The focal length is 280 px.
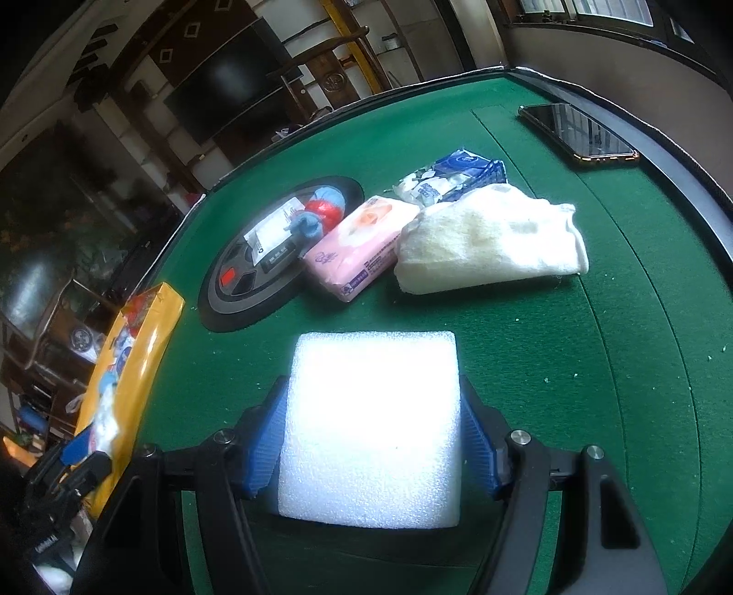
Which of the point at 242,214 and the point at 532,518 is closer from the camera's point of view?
the point at 532,518

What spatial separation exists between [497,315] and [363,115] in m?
0.53

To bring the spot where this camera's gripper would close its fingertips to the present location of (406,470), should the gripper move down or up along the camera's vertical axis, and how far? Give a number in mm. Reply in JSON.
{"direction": "down", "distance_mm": 21}

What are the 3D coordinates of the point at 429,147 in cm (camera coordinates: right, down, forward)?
(6.8, -18.6, 27.8)

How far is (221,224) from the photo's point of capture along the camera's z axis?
435 mm

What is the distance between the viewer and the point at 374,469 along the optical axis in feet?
0.29

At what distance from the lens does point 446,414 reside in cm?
9.8

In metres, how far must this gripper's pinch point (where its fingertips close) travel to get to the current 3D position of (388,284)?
0.08

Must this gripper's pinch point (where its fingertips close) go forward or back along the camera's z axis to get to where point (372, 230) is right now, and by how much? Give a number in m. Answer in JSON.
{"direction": "forward", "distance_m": 0.050}

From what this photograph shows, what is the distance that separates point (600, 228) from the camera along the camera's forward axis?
132 mm

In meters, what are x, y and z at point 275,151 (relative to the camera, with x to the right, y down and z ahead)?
(-0.224, -0.382, 0.574)

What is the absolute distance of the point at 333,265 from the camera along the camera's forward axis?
177 millimetres

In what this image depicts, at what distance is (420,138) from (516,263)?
0.26 m

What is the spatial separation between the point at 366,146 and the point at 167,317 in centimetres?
35.1

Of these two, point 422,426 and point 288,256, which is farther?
point 288,256

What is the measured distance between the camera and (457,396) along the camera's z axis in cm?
10.2

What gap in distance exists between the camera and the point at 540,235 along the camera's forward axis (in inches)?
4.90

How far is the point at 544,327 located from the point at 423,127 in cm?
32.7

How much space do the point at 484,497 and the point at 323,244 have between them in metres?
0.18

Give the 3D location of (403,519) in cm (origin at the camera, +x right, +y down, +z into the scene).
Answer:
(1.2, 7.4, 8.0)

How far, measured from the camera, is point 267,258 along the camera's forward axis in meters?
0.27

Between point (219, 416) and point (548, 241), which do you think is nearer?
point (548, 241)

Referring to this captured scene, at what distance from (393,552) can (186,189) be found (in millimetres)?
3407

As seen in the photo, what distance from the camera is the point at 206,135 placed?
6.393 feet

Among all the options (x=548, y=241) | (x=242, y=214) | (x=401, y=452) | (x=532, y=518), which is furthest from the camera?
(x=242, y=214)

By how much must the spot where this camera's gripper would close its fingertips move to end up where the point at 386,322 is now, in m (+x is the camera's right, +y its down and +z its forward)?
(0.009, -0.029, 0.037)

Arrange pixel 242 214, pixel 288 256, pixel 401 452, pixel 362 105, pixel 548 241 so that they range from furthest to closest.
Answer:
1. pixel 362 105
2. pixel 242 214
3. pixel 288 256
4. pixel 548 241
5. pixel 401 452
